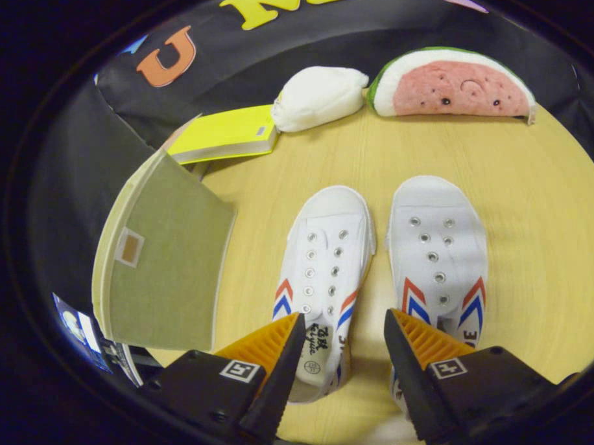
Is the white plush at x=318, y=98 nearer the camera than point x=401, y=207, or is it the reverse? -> point x=401, y=207
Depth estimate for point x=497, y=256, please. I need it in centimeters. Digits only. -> 12.4
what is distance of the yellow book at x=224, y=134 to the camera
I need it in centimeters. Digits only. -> 39.5
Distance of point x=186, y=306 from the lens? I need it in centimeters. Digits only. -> 22.4
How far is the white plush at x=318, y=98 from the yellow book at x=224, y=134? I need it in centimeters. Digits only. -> 22.0
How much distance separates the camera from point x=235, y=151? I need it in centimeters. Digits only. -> 38.4
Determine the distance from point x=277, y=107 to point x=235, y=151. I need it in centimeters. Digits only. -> 12.8
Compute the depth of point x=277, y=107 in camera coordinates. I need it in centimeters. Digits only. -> 32.4
